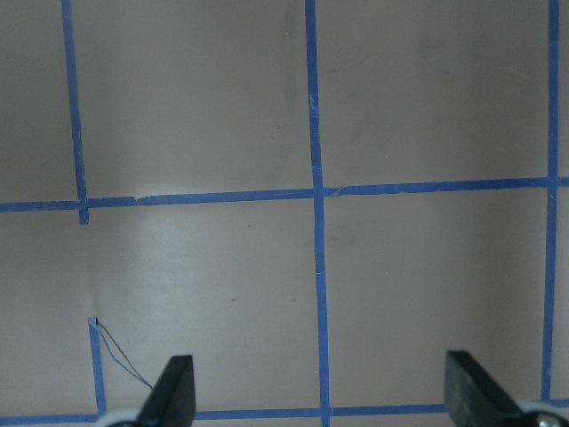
Input: What's the range from the camera to the spot at pixel (28, 213)? Reply in plain English.
Output: The spot at pixel (28, 213) appears at a camera distance of 43.4 cm.
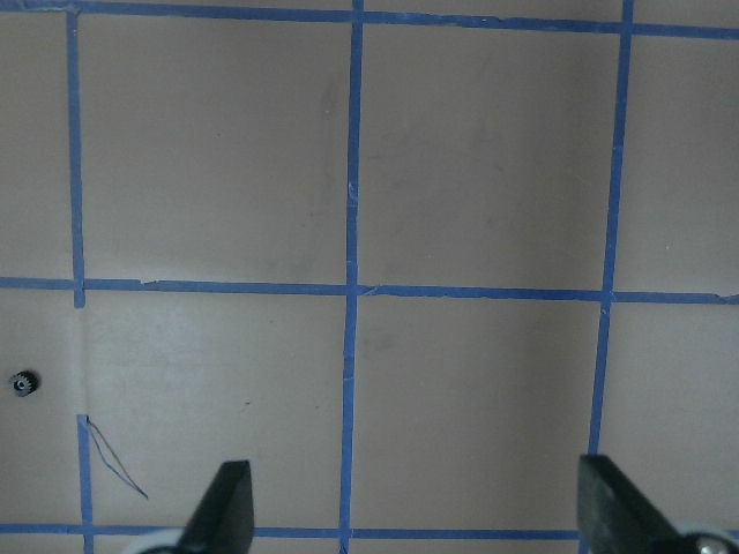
Input: What's the range from the camera to the spot at pixel (641, 169)? Reply in plain English.
Output: The spot at pixel (641, 169) appears at a camera distance of 48.6 cm.
